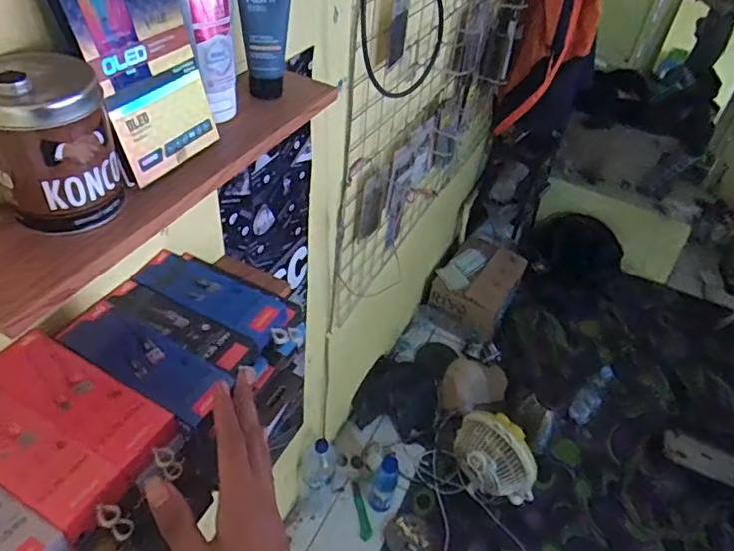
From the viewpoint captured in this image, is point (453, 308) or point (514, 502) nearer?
point (514, 502)

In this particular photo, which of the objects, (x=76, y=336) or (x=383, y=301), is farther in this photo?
(x=383, y=301)

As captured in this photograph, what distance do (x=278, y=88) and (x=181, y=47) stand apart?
0.152m

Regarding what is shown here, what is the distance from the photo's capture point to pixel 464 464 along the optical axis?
1.564m

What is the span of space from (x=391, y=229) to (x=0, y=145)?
83.9 centimetres

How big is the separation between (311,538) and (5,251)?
1.334m

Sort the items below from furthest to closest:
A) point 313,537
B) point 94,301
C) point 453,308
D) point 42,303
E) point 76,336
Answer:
point 453,308
point 313,537
point 94,301
point 76,336
point 42,303

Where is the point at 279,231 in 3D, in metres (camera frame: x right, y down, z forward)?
(-0.131, -0.066, 0.843)

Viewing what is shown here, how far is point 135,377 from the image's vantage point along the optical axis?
1.467 ft

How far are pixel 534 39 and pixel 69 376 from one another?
161.0cm

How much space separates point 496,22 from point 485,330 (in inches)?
42.26

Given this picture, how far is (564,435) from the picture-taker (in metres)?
1.761

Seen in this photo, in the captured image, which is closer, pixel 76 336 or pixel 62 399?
pixel 62 399

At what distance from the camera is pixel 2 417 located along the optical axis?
0.406m

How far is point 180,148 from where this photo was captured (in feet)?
1.500

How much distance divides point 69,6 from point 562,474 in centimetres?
173.7

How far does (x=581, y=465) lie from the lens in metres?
1.775

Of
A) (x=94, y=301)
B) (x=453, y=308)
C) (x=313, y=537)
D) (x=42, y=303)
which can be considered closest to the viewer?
(x=42, y=303)

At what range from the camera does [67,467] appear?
389 mm

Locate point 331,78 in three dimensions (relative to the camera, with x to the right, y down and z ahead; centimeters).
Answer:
(-5.1, -28.2, 80.8)

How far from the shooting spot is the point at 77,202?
0.374 m

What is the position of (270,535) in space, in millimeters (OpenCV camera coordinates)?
(-68, 183, 398)

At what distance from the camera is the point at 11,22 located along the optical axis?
36.6 cm
